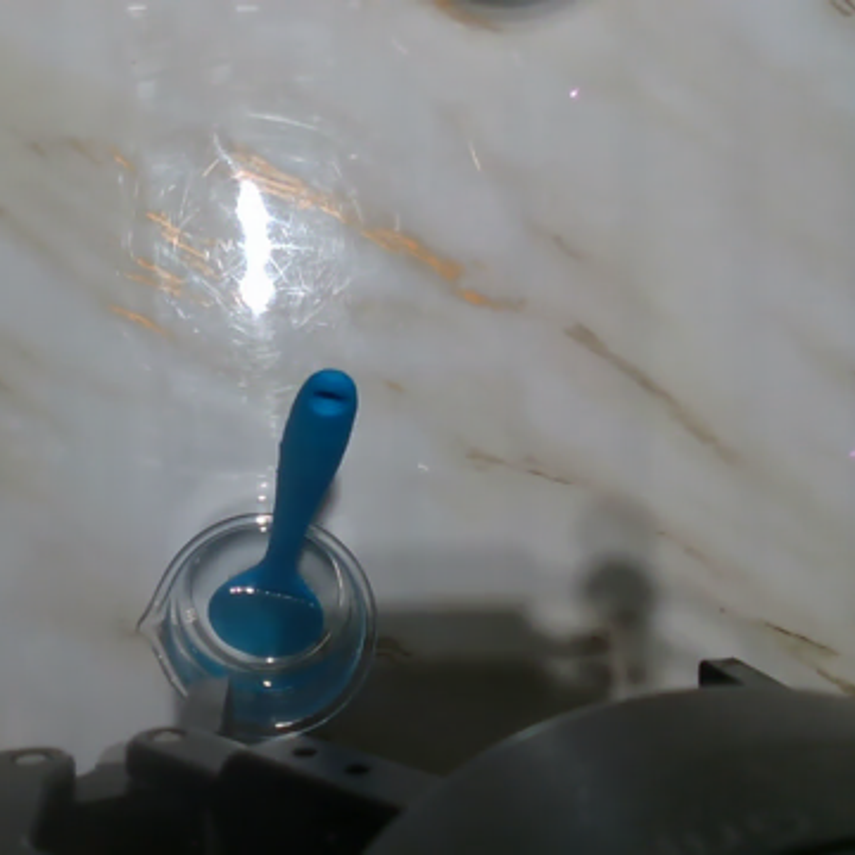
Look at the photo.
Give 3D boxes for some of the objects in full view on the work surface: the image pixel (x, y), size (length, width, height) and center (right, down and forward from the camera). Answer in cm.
clear glass beaker: [300, 692], [8.5, 8.0, 2.2], [-6.2, 7.5, 40.8] cm

